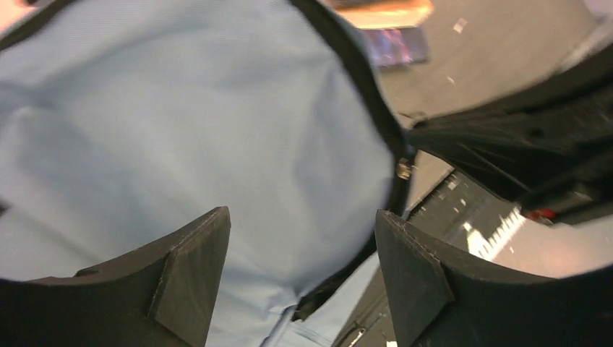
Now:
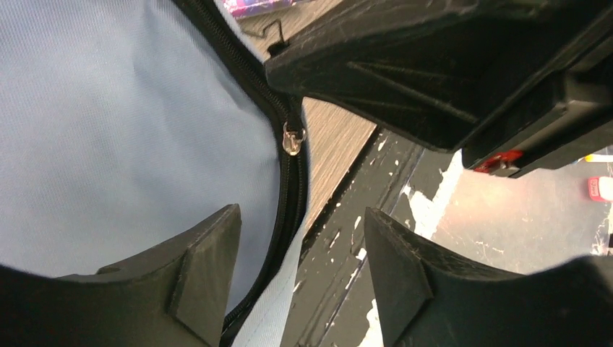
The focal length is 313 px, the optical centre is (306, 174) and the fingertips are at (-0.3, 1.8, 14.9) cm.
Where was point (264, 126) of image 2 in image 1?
[387, 158]
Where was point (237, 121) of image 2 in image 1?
[371, 151]
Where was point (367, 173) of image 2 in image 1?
[436, 204]
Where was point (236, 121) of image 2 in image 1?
[371, 151]
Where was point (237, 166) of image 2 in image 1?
[363, 178]
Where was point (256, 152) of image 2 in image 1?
[378, 172]
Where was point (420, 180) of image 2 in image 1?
[481, 222]
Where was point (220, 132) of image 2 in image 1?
[359, 155]
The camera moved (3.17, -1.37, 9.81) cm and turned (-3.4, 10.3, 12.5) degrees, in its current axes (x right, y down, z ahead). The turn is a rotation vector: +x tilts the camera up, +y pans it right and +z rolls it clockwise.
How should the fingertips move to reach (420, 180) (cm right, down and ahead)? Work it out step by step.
In image 1: (481, 222)
Lens distortion: small, but the parallax is too slight for a reliable depth
Depth by eye ≈ 37.6 cm
Right of the camera = (x − centre x) × depth ÷ focal length = (420 − 306) × 37.6 ÷ 313 = 13.7 cm
Down from the camera = (y − centre y) × depth ÷ focal length = (180 − 174) × 37.6 ÷ 313 = 0.7 cm
Offset = (right, down, depth) − fingertips = (13.7, 0.7, 37.6) − (-0.3, 1.8, 14.9) = (14.0, -1.1, 22.7) cm
Would the fingertips close on that exact spot? no
